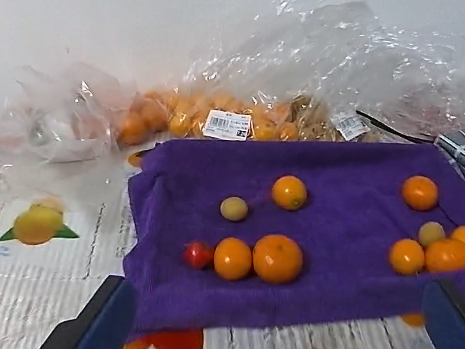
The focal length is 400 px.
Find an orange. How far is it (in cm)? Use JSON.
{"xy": [277, 256], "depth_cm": 31.4}
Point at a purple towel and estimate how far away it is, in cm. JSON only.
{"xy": [356, 213], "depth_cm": 41.1}
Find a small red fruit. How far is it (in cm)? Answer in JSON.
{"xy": [198, 253], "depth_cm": 31.5}
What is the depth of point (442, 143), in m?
0.47
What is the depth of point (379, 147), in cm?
47.1
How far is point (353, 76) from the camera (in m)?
0.55
